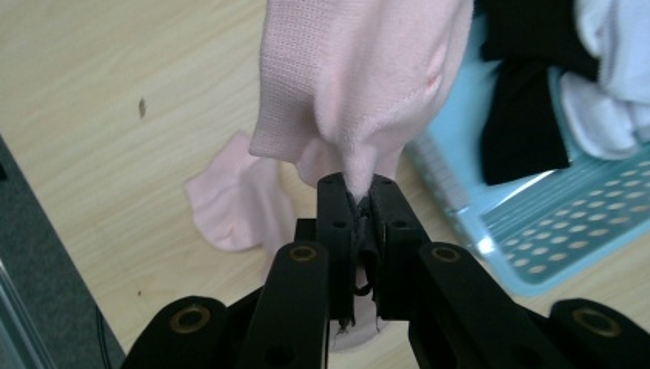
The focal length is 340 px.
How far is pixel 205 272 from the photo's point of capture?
27.4 centimetres

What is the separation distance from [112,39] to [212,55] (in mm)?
84

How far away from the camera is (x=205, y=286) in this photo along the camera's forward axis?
0.896 feet

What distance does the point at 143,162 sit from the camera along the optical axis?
0.901ft

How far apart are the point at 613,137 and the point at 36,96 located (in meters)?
0.463

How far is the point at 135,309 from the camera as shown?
0.892 ft

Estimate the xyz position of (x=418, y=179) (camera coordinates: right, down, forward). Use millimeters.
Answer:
(77, -4, 277)

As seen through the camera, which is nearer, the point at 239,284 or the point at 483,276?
the point at 483,276

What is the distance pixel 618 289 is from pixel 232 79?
1.201 ft

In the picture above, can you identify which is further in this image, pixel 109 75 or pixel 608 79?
pixel 109 75

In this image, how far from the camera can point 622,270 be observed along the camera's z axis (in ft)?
0.919

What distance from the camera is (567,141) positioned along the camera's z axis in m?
0.277

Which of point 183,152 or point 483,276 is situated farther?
point 183,152

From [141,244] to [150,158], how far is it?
70 millimetres

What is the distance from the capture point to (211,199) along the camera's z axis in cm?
27.5

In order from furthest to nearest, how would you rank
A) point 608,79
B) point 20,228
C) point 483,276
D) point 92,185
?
point 20,228 → point 92,185 → point 608,79 → point 483,276

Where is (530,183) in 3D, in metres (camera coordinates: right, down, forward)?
(0.171, -0.001, 0.278)

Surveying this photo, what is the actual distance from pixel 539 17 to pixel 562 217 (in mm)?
152

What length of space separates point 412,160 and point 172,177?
0.197 metres

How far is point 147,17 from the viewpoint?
27.7 centimetres

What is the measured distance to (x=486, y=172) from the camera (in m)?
0.274

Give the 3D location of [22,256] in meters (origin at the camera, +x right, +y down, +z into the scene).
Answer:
(-0.798, 0.190, 0.879)

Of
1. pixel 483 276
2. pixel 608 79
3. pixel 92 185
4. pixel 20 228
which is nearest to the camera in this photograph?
pixel 483 276
